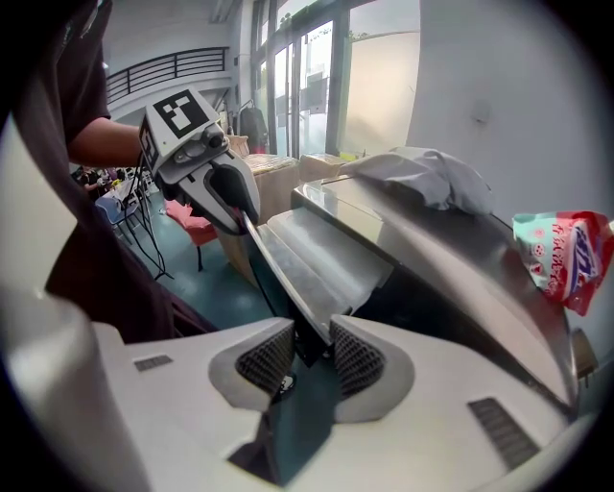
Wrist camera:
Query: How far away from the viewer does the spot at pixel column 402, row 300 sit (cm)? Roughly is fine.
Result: 12
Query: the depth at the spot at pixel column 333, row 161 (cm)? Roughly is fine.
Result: 116
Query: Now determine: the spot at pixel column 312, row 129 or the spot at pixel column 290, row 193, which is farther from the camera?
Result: spot at pixel column 312, row 129
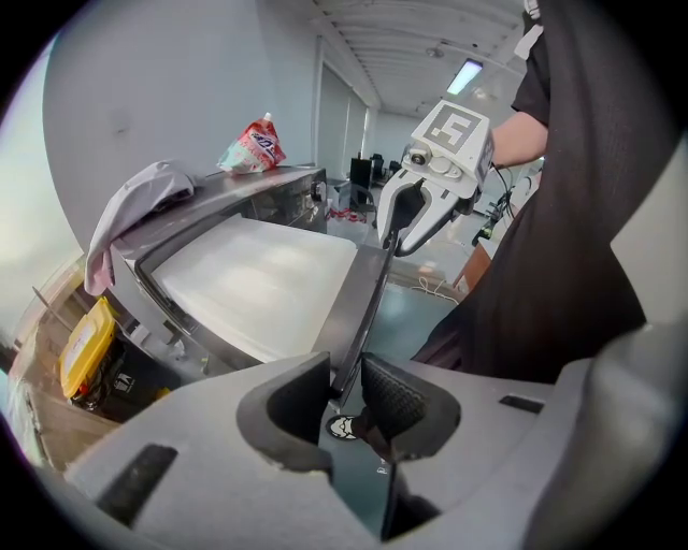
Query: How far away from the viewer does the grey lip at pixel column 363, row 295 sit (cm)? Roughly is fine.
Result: 15
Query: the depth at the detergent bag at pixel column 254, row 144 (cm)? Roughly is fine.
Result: 40
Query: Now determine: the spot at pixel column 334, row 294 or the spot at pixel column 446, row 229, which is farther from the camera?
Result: spot at pixel column 446, row 229
